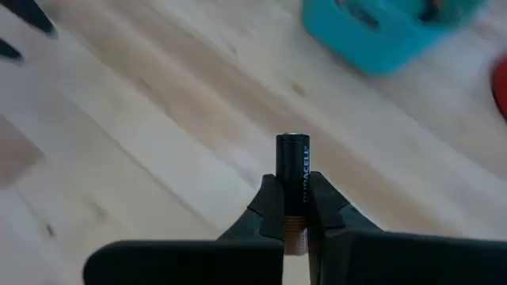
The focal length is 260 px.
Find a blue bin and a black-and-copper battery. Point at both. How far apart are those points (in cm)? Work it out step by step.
Blue bin: pixel (374, 31), depth ≈ 21.0 cm
Black-and-copper battery: pixel (293, 142), depth ≈ 9.5 cm
Offset across the image ≈ 12.4 cm
Depth offset = 21.0 - 9.5 = 11.5 cm
Total distance = √(offset across the image² + depth offset²) = √(12.4² + 11.5²) = 16.9 cm
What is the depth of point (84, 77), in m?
0.229
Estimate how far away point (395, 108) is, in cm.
25.7
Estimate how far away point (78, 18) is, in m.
0.249
